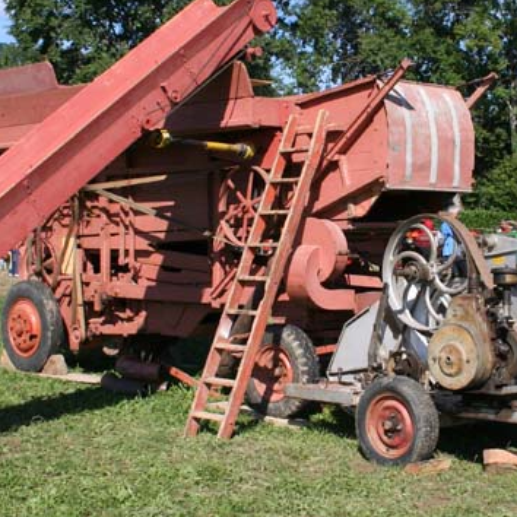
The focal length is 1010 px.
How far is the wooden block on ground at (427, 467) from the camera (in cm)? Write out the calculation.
Opposite edges: (403, 471), (452, 460)
Real size ≈ 36.9 cm
Apparent size = √((452 - 403)² + (471 - 460)²) = 50 px
Depth = focal length × real size / apparent size = 1010 × 36.9 / 50 = 745.4 cm
